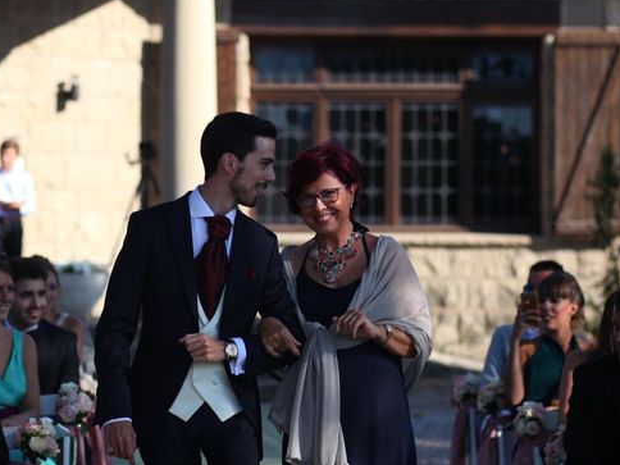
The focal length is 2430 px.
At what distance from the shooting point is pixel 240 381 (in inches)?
291

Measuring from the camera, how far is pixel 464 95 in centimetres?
2253

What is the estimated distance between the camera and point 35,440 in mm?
9652

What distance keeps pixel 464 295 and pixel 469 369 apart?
1.53 meters

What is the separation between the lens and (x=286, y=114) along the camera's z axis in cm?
2249

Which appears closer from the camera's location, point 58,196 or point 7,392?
point 7,392

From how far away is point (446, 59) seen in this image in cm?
2257

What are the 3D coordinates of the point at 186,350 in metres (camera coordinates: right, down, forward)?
(-0.37, 0.36, 7.33)

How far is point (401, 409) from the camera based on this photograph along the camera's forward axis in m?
7.92

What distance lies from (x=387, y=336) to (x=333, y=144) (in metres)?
0.68

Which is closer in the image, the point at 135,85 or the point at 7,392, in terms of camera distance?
the point at 7,392

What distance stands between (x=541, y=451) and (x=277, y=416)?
2425 millimetres

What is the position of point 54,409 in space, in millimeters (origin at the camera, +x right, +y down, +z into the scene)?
(-1131, 782, 10761)

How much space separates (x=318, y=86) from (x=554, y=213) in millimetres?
2457

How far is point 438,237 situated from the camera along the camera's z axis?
2214 cm

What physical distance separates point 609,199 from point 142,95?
431cm

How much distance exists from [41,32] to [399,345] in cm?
1410

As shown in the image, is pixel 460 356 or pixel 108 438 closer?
pixel 108 438

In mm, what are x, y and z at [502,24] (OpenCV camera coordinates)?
(1761, -1895, 22173)

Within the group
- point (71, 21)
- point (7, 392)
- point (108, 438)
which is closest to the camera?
point (108, 438)

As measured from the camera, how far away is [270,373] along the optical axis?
7.86m

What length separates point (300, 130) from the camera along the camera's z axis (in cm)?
2255

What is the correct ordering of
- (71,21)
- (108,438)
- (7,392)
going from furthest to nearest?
(71,21)
(7,392)
(108,438)
